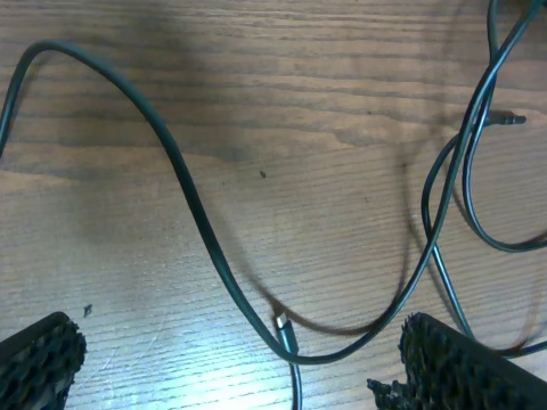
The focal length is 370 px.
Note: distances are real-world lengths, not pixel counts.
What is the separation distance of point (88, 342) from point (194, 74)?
16.8 centimetres

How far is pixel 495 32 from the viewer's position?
0.957 feet

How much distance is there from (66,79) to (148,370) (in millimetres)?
174

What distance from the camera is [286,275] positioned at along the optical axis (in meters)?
0.23

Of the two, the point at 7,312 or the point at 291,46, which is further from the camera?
the point at 291,46

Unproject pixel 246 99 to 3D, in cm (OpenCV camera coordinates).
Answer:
(-1.7, -6.6, 23.3)

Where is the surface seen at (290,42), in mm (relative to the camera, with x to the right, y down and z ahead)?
(10, -107, 245)

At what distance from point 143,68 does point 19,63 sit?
67 mm

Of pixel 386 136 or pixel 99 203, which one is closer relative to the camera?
pixel 99 203

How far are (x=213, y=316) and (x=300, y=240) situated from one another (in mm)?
71

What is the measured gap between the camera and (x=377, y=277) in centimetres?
25.3

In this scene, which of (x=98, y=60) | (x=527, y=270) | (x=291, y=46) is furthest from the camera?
(x=527, y=270)

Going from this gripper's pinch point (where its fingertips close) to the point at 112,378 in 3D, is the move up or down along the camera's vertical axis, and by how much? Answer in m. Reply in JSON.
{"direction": "down", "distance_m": 0.064}

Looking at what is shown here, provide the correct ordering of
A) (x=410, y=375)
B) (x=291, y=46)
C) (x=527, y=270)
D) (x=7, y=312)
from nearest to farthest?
(x=410, y=375) < (x=7, y=312) < (x=291, y=46) < (x=527, y=270)

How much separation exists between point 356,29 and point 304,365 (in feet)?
0.74

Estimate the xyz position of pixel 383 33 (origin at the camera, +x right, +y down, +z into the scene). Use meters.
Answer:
(0.077, -0.121, 0.267)

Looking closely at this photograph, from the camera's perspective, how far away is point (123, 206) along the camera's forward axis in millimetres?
207

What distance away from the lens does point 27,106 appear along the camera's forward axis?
0.637 ft

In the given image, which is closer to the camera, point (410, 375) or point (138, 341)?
point (410, 375)

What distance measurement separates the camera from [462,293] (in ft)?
0.90

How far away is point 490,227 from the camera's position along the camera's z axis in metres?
0.28

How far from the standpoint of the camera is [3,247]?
0.611 ft

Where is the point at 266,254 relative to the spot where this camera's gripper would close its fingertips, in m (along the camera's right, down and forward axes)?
(0.004, -0.003, 0.136)

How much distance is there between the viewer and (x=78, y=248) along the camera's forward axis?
7.79 inches

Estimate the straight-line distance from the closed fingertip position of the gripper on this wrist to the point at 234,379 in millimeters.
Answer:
145

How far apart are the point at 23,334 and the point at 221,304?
0.490 ft

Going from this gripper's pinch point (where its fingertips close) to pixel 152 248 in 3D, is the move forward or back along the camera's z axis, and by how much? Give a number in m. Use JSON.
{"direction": "forward", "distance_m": 0.115}
